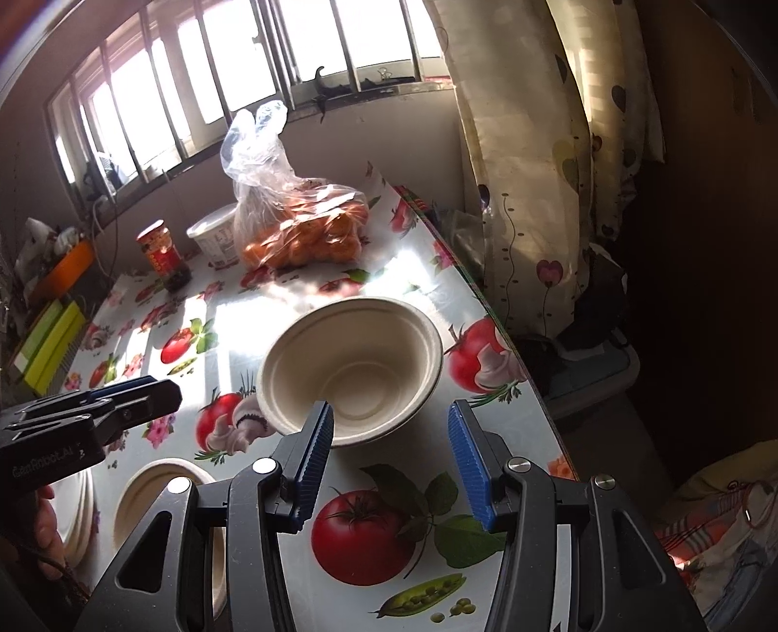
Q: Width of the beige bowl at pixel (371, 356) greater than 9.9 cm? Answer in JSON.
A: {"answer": true}
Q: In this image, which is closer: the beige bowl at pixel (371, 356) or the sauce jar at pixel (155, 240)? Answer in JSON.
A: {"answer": "beige bowl"}
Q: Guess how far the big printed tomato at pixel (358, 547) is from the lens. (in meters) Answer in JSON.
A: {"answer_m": 0.153}
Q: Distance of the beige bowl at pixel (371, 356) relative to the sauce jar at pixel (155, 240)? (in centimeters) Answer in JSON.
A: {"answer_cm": 47.8}
